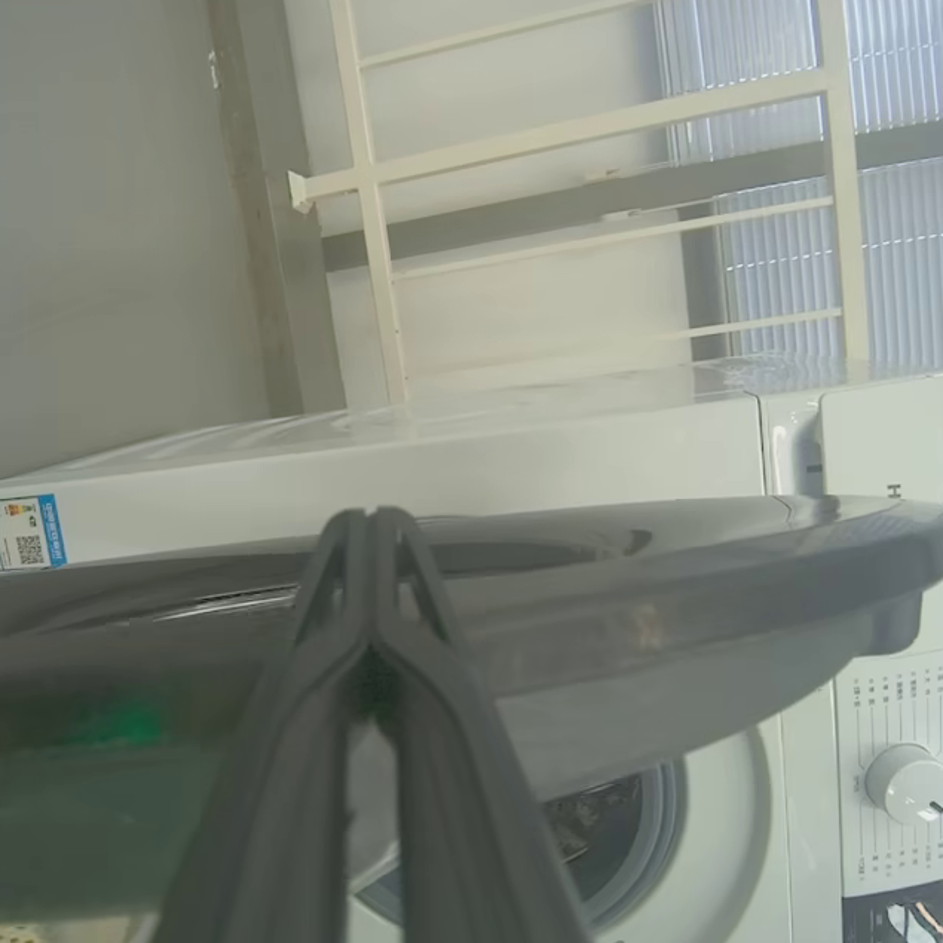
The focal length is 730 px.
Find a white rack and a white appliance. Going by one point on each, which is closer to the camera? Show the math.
White rack: pixel (823, 83), depth ≈ 93.4 cm
White appliance: pixel (783, 841), depth ≈ 50.7 cm
Compare the depths: 50.7 < 93.4
Closer: white appliance
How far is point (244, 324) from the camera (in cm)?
115.2
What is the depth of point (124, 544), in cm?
58.6
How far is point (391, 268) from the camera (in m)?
1.197
